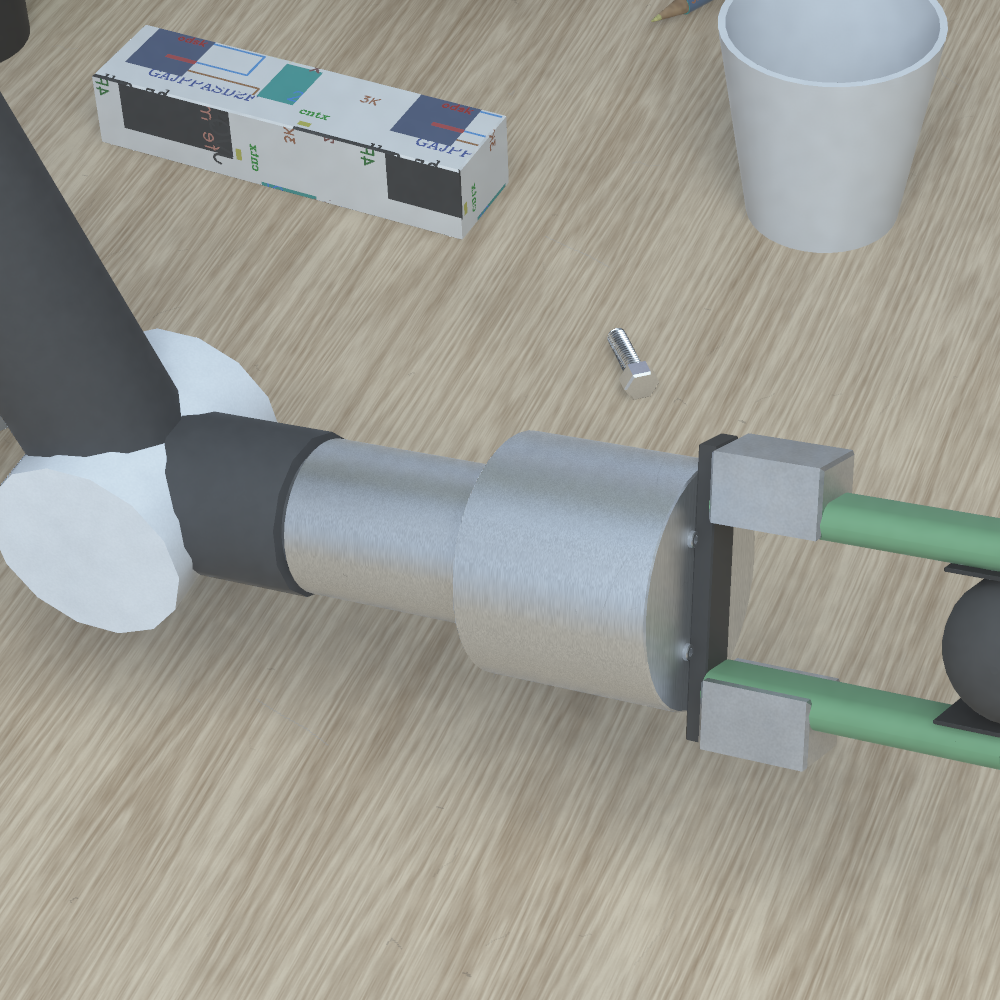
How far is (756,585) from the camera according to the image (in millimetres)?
991

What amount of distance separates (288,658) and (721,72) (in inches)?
15.67

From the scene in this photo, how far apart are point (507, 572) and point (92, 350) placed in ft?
0.489

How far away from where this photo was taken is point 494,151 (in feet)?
3.778

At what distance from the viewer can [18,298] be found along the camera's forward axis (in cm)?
81.8

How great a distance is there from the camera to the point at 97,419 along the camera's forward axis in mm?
849

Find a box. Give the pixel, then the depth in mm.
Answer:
(303, 130), 1149 mm

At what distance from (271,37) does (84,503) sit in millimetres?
461

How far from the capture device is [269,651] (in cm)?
97.4

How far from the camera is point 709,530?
0.789 metres

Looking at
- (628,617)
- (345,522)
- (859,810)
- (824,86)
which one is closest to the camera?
(628,617)

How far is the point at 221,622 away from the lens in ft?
3.234

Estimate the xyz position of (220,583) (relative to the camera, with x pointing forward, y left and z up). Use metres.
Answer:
(1.000, 0.101, -0.030)

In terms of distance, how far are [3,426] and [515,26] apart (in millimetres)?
338

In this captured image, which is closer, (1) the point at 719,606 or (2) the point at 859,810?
(1) the point at 719,606

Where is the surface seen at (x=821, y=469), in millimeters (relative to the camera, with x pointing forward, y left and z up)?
(763, -88, 8)

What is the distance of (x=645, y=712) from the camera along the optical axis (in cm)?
94.7
